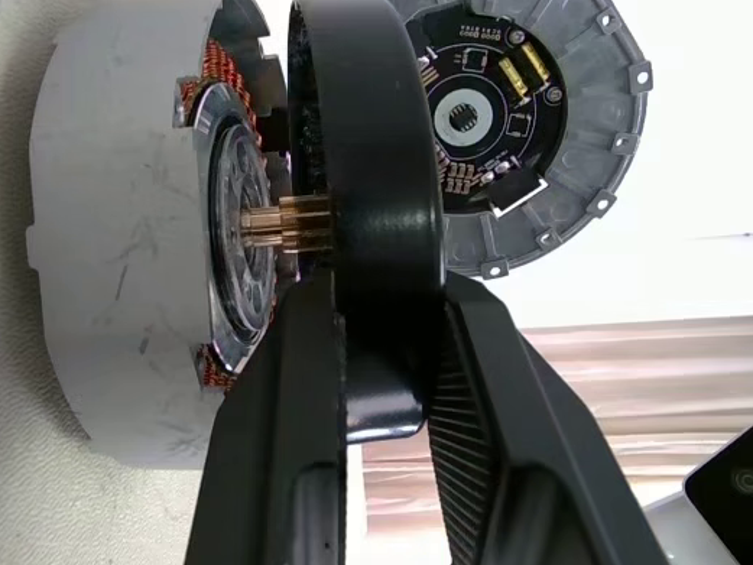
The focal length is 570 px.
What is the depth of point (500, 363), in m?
0.067
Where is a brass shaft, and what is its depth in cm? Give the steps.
Pixel: (295, 227)
Edges: (284, 198), (287, 252)
Size in the image = sqrt((287 - 284)^2 + (252 - 198)^2) = 54 px
Physical size ≈ 1.0 cm
Distance = focal length * physical size / size in the image = 570 * 1.0 / 54 = 10.6 cm
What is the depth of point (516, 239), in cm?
14.3
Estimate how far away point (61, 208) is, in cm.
8.3
